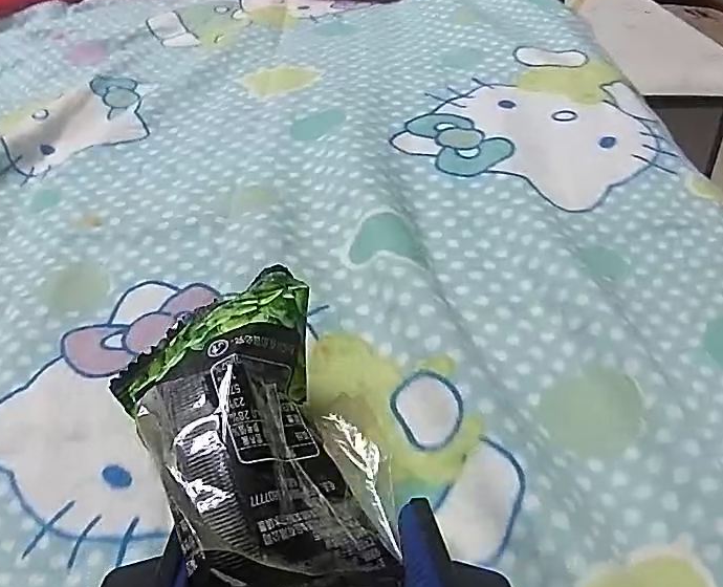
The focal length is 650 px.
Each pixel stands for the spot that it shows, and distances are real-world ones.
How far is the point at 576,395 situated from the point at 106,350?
12.1 centimetres

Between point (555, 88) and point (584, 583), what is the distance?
0.202 metres

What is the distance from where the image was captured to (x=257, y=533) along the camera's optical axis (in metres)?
0.099

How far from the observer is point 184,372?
0.117m

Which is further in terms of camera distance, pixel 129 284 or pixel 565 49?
pixel 565 49

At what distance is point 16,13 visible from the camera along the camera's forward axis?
14.86 inches

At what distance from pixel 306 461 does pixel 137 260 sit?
10.4cm

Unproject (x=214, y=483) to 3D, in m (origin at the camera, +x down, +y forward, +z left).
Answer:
(0.032, 0.103, 0.025)

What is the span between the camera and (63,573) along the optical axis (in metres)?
0.116

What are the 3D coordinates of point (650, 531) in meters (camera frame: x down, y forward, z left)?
(0.048, 0.119, -0.062)

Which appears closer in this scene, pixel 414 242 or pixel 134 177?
pixel 414 242

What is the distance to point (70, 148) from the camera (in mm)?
238

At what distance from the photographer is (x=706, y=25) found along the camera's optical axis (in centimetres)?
124.1

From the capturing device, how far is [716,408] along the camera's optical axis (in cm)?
14.3

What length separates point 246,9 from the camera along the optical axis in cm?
34.3

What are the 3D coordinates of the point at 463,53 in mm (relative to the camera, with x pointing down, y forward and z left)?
(-110, 280, -48)

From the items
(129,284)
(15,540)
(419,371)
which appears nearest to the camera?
(15,540)

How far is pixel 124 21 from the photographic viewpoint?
1.131 feet

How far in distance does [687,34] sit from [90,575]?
0.847 m

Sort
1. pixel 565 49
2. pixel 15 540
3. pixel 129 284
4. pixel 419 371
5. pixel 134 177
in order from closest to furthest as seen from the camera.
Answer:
pixel 15 540 → pixel 419 371 → pixel 129 284 → pixel 134 177 → pixel 565 49

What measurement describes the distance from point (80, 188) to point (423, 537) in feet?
0.590

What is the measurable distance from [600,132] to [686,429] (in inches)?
5.19
